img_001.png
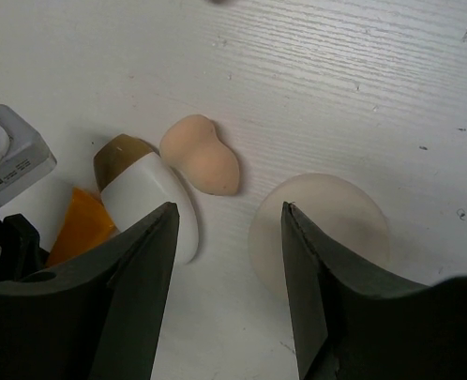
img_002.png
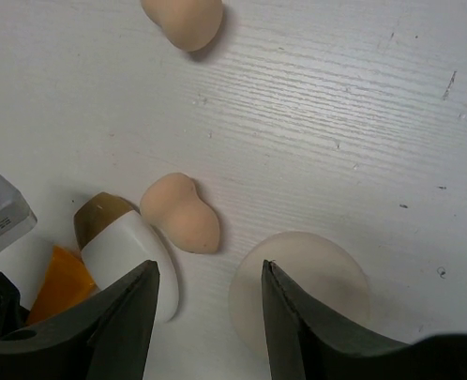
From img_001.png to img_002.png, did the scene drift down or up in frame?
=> down
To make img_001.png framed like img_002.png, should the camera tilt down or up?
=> up
